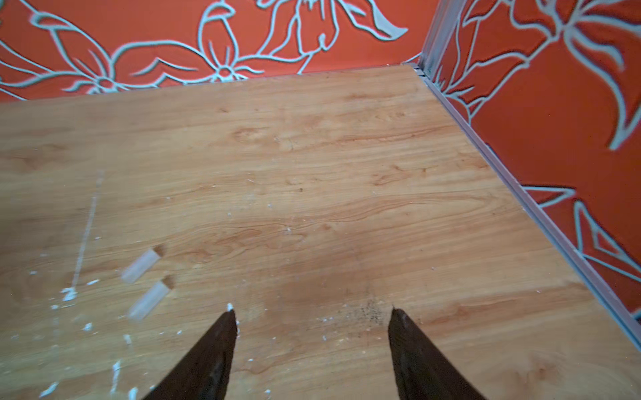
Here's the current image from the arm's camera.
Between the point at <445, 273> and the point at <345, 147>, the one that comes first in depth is the point at <445, 273>.
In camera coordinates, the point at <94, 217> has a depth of 28 cm.
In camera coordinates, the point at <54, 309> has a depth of 23 cm.
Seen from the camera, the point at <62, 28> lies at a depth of 38 cm.
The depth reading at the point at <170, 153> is 35 cm.
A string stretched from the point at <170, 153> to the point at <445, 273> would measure 40 cm.
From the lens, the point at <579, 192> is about 30 cm away.
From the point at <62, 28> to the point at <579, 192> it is 83 cm.
